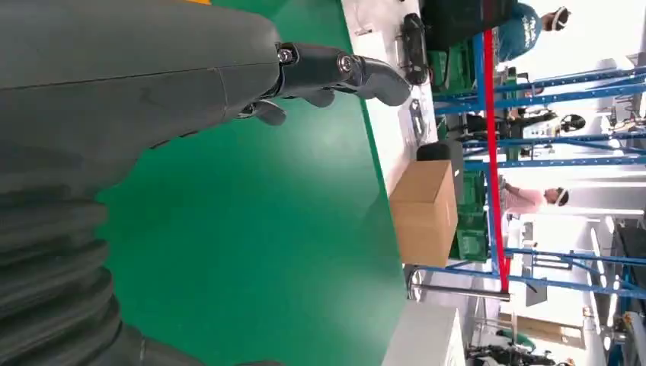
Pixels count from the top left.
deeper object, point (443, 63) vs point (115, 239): Point (443, 63).
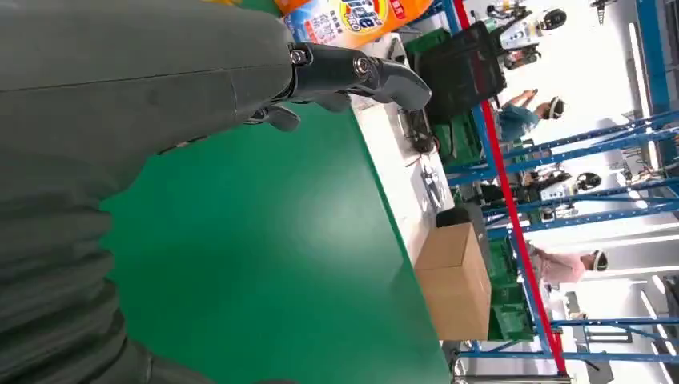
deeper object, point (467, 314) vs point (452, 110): Point (452, 110).
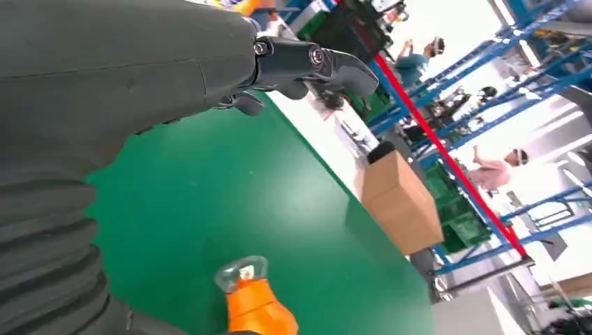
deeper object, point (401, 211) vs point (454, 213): Point (454, 213).
